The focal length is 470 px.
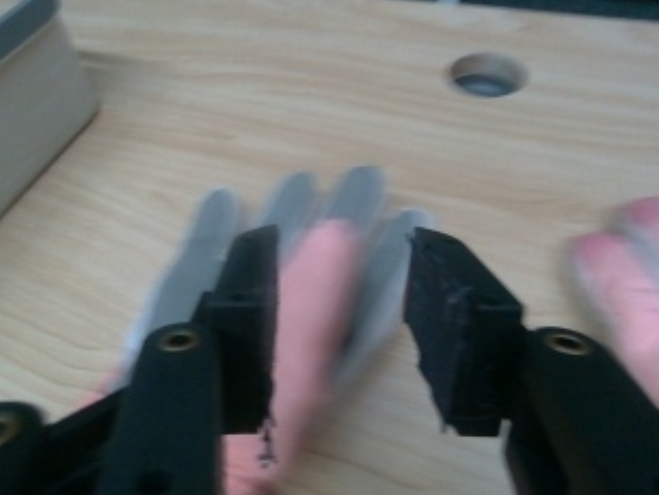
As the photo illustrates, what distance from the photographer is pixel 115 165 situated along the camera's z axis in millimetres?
293

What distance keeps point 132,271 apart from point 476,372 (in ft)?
0.691

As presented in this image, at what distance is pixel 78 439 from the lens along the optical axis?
6.0 cm

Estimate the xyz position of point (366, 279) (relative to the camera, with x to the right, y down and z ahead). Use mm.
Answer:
(15, 14, 204)

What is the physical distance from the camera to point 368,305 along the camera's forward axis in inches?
7.75

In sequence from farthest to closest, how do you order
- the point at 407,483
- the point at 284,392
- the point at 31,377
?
the point at 31,377 > the point at 407,483 > the point at 284,392

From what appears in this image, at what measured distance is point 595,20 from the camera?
348 millimetres

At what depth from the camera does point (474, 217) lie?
0.252 metres

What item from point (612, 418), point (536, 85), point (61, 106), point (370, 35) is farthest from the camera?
point (370, 35)

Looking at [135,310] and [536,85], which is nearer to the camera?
[135,310]

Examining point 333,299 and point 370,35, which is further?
point 370,35

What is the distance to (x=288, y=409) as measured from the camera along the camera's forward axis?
15.6cm

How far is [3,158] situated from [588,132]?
0.342m

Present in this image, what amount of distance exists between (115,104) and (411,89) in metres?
0.210

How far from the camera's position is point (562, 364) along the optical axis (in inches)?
2.64

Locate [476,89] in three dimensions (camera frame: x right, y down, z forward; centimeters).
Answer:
(9.6, -10.4, 31.6)

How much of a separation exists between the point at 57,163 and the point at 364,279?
226 millimetres

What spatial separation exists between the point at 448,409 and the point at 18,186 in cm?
29.5

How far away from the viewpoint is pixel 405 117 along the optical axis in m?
0.301

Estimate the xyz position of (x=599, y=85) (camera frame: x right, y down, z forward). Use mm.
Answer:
(170, -103, 308)

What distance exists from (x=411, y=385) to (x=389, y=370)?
0.035ft

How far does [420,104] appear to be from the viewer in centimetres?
30.7

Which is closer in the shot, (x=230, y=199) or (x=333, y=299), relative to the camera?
(x=333, y=299)
